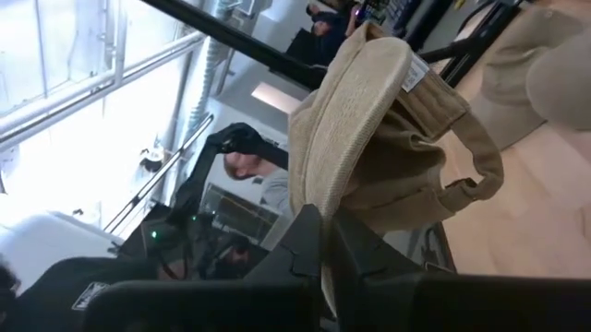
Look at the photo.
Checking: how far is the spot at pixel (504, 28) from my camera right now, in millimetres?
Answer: It's roughly 568 millimetres from the lens.
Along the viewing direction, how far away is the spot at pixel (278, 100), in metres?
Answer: Maybe 5.348 metres.
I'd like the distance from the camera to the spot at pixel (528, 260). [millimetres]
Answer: Maybe 325 millimetres.
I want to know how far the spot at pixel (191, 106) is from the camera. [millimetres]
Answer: The camera is 4847 millimetres from the spot at pixel (191, 106).
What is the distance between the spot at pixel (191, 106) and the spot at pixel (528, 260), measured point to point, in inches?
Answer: Best guess: 198.0 inches.
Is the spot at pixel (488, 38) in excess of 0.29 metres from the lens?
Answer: yes
